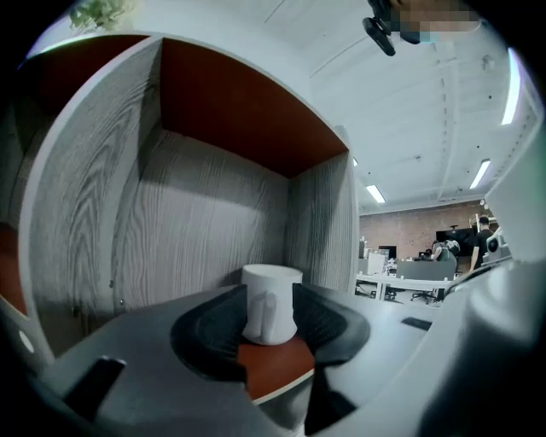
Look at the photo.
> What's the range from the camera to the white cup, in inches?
4.8 in.
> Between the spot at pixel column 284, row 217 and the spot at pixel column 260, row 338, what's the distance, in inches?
7.9 in.
